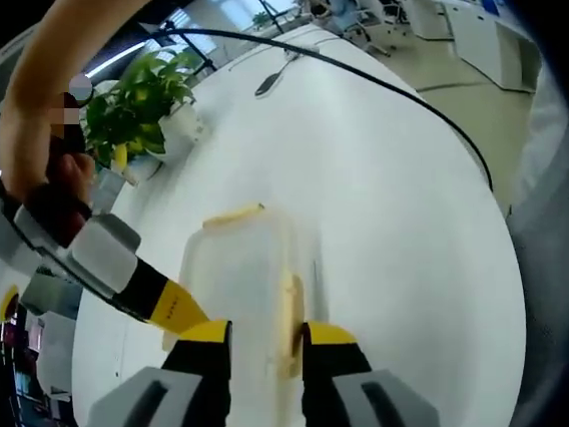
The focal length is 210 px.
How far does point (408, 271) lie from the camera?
15.0 cm

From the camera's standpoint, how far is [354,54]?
0.41 m

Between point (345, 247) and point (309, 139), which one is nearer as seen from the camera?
point (345, 247)

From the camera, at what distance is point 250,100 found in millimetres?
502

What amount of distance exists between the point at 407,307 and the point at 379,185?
0.402 ft

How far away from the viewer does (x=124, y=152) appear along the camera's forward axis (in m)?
0.36

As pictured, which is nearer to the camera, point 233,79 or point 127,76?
point 127,76

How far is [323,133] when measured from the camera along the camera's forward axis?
11.43 inches

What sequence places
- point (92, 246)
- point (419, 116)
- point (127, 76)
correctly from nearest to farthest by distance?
1. point (92, 246)
2. point (419, 116)
3. point (127, 76)

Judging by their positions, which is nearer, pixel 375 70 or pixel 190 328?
pixel 190 328

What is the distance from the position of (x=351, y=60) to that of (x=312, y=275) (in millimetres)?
493

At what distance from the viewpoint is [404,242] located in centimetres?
16.4

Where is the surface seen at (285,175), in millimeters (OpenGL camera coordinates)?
(1, 50, -278)

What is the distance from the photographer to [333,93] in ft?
1.12

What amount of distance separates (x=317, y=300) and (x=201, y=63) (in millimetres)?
2003

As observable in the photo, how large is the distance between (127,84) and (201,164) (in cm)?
28.3

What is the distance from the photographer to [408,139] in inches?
8.46

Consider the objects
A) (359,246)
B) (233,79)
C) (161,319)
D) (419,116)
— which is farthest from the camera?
(233,79)

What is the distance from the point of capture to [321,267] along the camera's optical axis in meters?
0.19

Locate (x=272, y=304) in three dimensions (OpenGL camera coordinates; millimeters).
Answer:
(-10, -84, -185)

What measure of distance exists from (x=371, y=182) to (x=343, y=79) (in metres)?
0.28

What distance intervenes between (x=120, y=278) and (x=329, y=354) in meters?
0.09

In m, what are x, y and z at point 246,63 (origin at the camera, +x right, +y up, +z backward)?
(-0.176, 0.780, -0.885)
